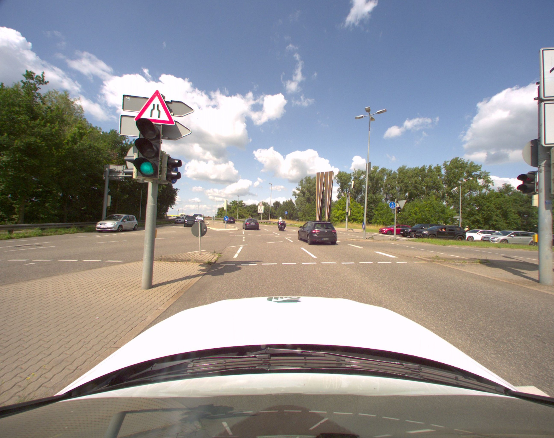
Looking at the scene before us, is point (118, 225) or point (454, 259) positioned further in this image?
point (118, 225)

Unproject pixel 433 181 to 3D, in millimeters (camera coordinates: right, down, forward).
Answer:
(54627, -12997, 74172)

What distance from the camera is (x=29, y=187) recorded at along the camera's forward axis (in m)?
16.8

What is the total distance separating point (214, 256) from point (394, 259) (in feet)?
23.2

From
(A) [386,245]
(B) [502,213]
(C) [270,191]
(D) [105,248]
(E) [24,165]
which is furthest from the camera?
(B) [502,213]

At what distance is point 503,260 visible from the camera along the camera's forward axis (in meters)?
9.20

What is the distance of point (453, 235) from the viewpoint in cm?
1984

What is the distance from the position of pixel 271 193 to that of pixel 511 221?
6349cm

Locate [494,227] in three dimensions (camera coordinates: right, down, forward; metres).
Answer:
(55.26, 2.41, 53.50)

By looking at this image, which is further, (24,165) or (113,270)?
(24,165)

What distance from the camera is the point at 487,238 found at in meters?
20.2

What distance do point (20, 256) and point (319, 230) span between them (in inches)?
484

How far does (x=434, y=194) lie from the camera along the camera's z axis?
72.2 meters

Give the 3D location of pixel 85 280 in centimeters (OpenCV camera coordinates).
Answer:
(-440, 140, 467)

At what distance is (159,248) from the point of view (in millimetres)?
9705

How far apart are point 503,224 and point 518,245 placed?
165ft

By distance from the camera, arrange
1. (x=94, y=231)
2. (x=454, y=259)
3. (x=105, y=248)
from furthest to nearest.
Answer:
(x=94, y=231), (x=105, y=248), (x=454, y=259)

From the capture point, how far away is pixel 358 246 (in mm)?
12077

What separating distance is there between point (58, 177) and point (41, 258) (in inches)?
713

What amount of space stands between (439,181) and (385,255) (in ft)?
264

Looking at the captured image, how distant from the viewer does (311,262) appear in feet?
24.3

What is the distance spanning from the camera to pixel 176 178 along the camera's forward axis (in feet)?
15.1

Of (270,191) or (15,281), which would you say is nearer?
(15,281)
